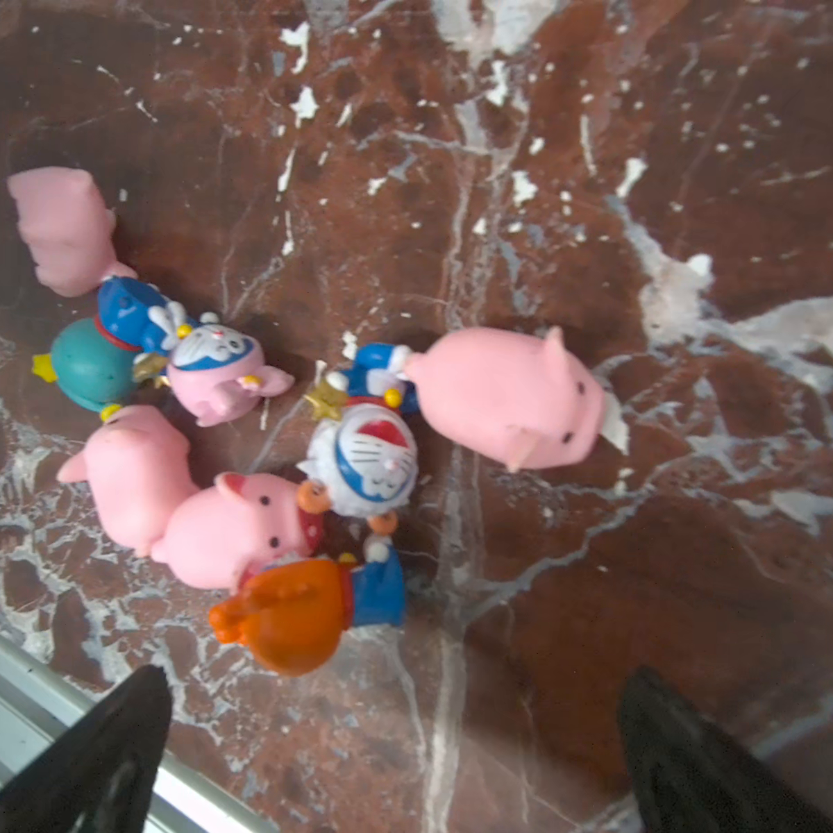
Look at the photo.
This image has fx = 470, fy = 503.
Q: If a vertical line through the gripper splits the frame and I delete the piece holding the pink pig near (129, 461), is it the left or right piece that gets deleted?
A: Left
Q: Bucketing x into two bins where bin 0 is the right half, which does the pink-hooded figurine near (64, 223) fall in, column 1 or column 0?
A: Column 1
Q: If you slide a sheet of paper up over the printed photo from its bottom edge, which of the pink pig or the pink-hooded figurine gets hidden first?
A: The pink pig
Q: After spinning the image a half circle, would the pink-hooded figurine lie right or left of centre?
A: Right
